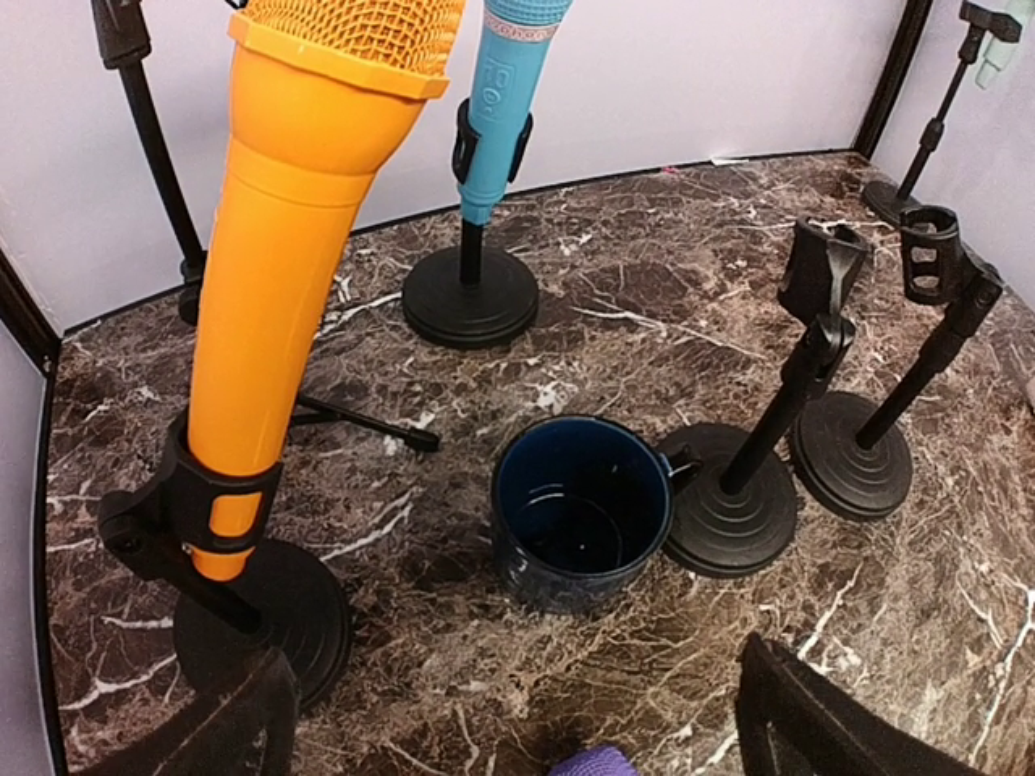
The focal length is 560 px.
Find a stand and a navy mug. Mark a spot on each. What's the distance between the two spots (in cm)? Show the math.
Stand: pixel (885, 198), depth ≈ 60.3 cm
Navy mug: pixel (584, 493), depth ≈ 32.4 cm
Difference across the image ≈ 57.3 cm
Depth difference = 60.3 - 32.4 = 27.9 cm
Total distance = sqrt(difference across the image^2 + depth difference^2) = sqrt(57.3^2 + 27.9^2) = 63.7 cm
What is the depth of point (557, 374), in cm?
41.0
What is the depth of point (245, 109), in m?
0.094
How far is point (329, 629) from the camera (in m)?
0.277
